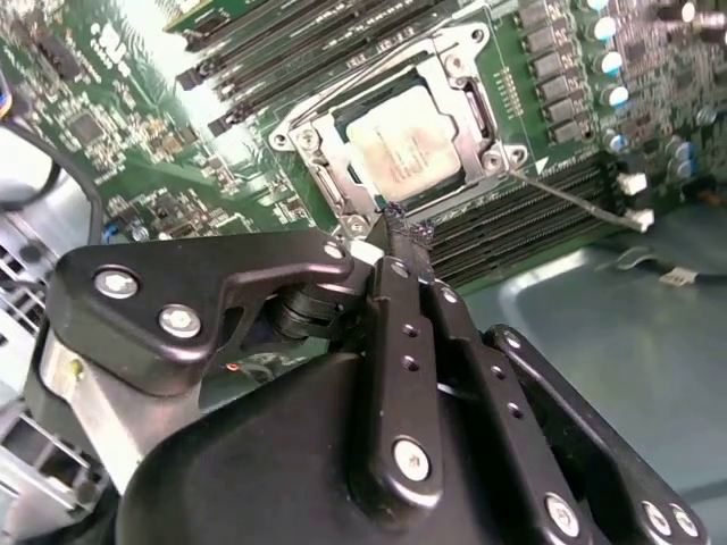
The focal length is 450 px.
- Tell me if the silvery cpu cover at pixel (474, 109) is nearer to the camera than 400 mm. Format: JSON
- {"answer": true}
- Pick the nearer of point (357, 85) and point (608, 240). Format: JSON
- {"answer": "point (357, 85)"}
- As seen in the photo, which lies farther from the camera: point (26, 455) or point (407, 295)? Format: JSON
- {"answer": "point (26, 455)"}
- Please report the distance between the lens and point (638, 422). Measure in millimeters. Format: JSON
- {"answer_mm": 155}
- Which one's further back, point (428, 427) or point (242, 178)? Format: JSON
- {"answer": "point (242, 178)"}
- What distance is there between the silvery cpu cover at pixel (474, 109) and point (428, 427) in millimeters? Format: JSON
- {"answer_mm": 159}
